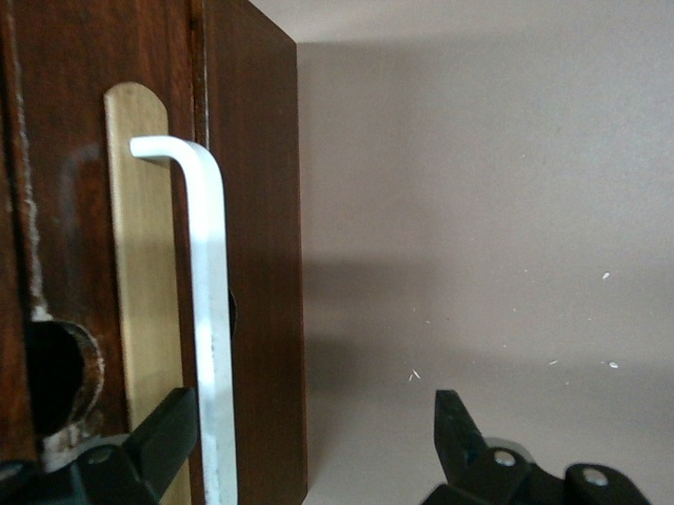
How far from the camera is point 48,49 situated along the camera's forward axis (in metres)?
0.12

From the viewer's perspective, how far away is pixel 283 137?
27.4 cm

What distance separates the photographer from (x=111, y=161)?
0.474 feet

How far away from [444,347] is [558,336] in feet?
0.23

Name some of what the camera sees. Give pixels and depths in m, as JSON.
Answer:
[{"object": "handle", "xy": [209, 317], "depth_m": 0.149}]

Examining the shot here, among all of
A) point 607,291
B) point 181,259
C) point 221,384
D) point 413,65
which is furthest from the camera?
point 413,65

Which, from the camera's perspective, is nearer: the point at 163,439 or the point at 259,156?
the point at 163,439

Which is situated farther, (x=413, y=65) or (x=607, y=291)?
(x=413, y=65)

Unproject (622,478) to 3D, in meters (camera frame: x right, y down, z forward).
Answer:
(0.067, 0.053, 0.096)

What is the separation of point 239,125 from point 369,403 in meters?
0.21

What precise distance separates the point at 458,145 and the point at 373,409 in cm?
19.5

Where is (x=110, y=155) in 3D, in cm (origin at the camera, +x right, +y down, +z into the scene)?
(-8.2, -3.6, 14.4)

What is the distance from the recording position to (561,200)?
244 mm

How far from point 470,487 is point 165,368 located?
5.18 inches

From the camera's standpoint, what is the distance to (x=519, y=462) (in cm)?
10.2

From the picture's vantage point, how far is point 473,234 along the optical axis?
0.26m

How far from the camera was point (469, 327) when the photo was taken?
271 mm

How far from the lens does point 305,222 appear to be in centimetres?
30.3
